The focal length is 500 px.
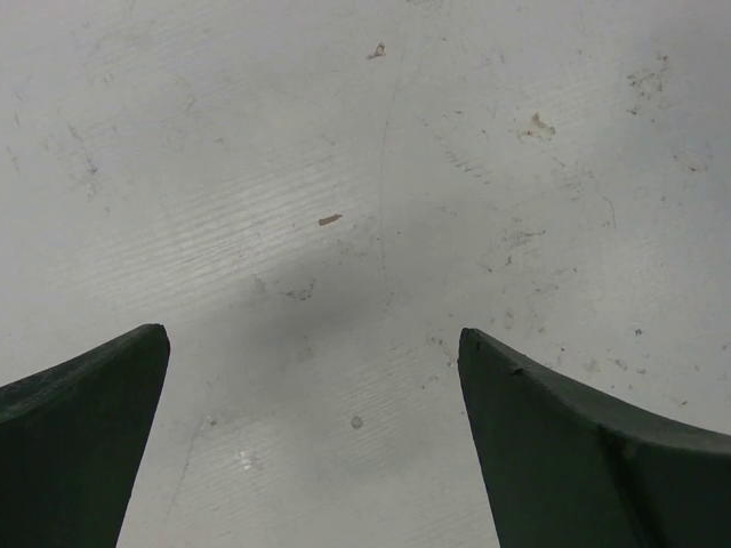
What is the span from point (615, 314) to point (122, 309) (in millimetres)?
268

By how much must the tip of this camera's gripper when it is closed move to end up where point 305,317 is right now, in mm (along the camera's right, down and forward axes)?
(-16, 5, 113)

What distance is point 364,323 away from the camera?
26.6 cm

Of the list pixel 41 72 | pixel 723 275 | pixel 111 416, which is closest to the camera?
pixel 111 416

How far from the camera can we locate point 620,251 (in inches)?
11.24

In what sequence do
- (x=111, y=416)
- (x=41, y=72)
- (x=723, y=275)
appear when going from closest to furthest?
1. (x=111, y=416)
2. (x=41, y=72)
3. (x=723, y=275)

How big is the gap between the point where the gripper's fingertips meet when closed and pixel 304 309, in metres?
0.114

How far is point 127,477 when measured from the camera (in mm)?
116

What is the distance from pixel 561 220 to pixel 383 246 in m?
0.100

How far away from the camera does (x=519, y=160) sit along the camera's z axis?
276 millimetres

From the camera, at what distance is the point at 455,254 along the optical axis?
0.272 m

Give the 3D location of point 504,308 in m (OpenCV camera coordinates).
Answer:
(0.075, 0.019, 0.277)

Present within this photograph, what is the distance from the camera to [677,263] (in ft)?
0.954

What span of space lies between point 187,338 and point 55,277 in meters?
0.074

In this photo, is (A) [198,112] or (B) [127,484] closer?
(B) [127,484]

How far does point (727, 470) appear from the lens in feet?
0.166

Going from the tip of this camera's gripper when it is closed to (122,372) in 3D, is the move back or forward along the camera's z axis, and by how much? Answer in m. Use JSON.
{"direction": "back", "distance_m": 0.035}

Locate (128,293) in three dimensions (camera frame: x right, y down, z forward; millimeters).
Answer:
(-123, 10, 247)

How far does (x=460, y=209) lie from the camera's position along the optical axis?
0.272 m

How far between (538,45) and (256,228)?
182 millimetres

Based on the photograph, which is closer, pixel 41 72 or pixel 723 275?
pixel 41 72

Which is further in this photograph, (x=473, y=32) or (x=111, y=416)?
(x=473, y=32)

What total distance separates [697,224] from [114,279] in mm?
321

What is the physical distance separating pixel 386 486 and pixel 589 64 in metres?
0.257

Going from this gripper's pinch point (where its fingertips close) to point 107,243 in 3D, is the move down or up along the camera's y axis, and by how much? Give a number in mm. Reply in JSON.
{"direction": "up", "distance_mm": 34}

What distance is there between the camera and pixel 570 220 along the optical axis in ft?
0.922

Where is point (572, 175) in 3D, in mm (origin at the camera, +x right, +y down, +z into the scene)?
(113, -54, 280)
